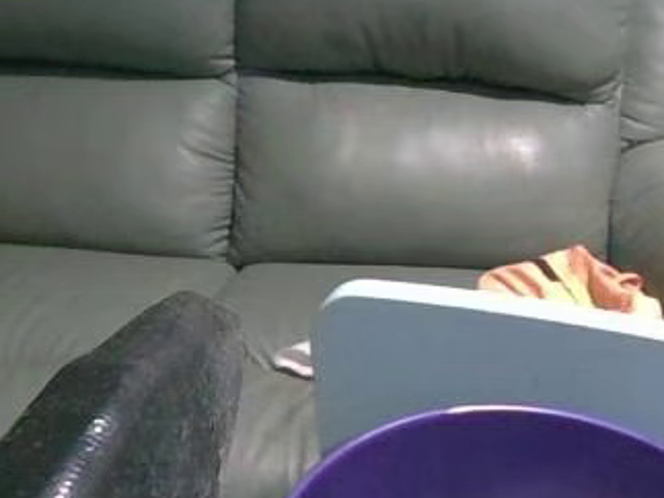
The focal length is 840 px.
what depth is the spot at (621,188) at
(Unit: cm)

About 107.0 cm.

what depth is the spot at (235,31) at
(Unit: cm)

About 110.2 cm.

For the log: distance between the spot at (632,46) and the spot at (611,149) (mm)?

About 142 mm.

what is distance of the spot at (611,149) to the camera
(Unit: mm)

About 1091 mm.

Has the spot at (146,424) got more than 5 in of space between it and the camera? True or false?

False.

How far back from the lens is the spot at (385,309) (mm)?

About 559 mm.

